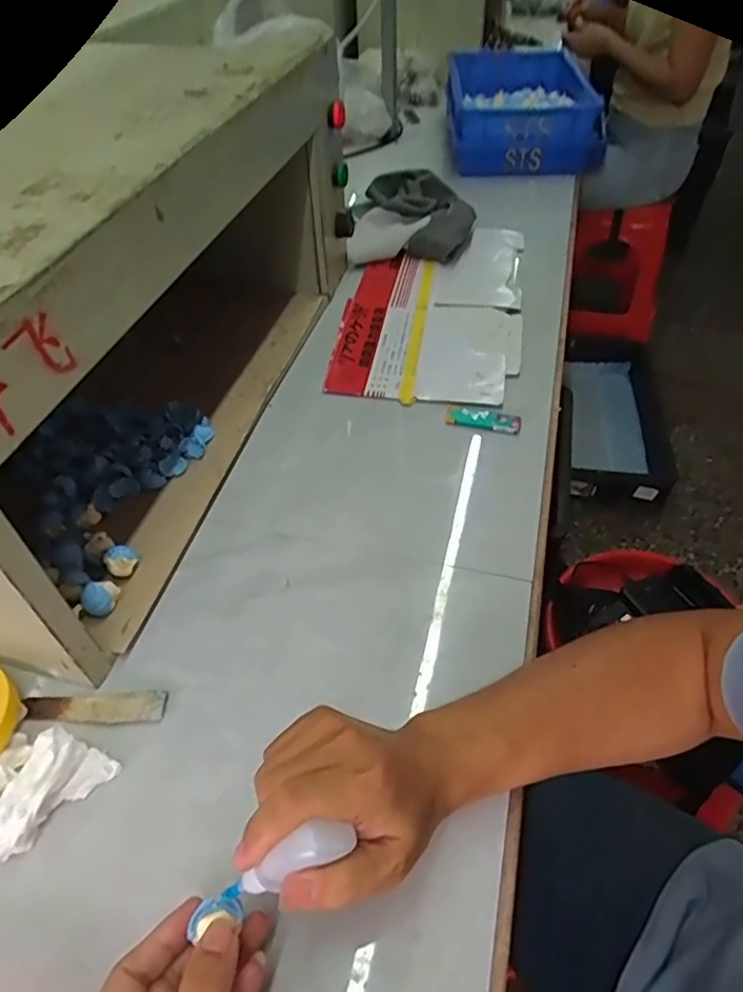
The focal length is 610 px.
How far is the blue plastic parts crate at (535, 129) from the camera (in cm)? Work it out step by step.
Edges: (446, 111), (604, 111)
Real size ~ 30.1 cm
Size in pixels = 604 - 446 = 158 px
Depth = focal length * real size / size in pixels = 610 * 30.1 / 158 = 116.2 cm
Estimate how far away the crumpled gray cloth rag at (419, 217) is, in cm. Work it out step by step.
Edges: (348, 215), (476, 215)
Real size ~ 19.6 cm
Size in pixels = 476 - 348 = 128 px
Depth = focal length * real size / size in pixels = 610 * 19.6 / 128 = 93.4 cm
